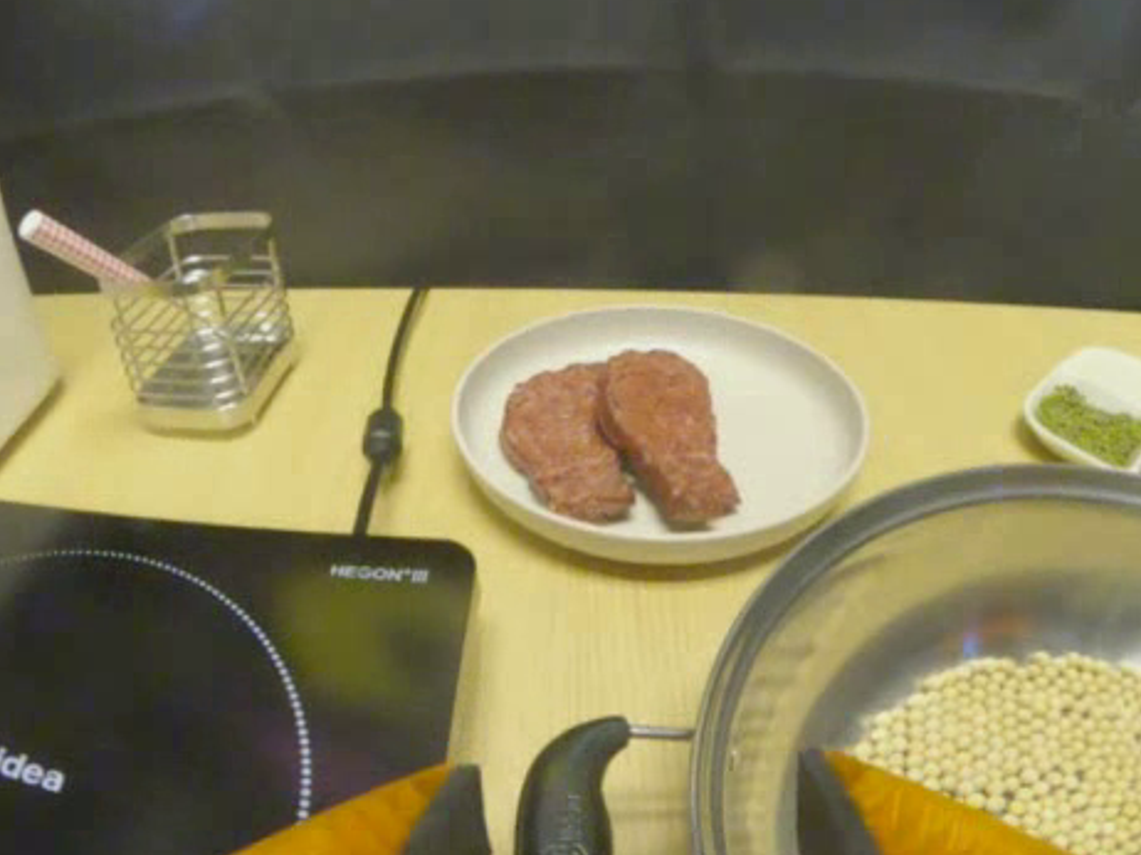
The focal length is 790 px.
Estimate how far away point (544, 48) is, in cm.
52.3
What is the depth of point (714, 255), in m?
0.636
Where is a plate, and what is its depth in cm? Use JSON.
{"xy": [784, 396], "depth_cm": 47.8}
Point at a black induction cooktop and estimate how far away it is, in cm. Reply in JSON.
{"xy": [92, 693], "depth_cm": 19.8}
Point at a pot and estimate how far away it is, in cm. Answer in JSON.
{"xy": [1102, 564], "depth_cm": 27.4}
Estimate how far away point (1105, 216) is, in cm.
62.2
